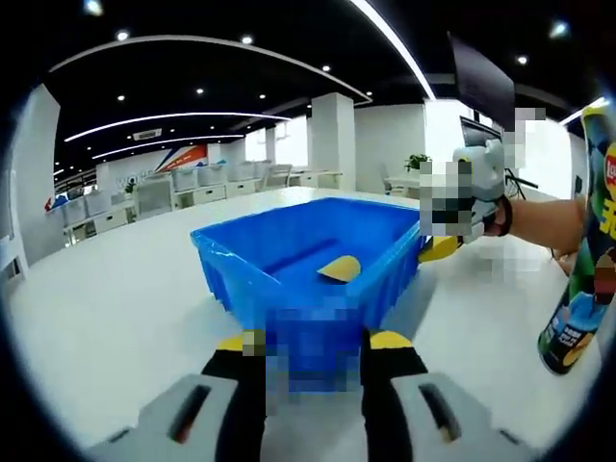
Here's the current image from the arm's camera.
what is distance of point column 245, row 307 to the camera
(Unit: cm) about 11.7 cm
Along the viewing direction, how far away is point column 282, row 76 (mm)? about 2992 mm
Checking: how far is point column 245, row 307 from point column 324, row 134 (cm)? about 438.5 cm
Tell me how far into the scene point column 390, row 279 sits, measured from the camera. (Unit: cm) about 11.8 cm
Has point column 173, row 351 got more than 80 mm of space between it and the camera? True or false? true
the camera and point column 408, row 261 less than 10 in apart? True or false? true
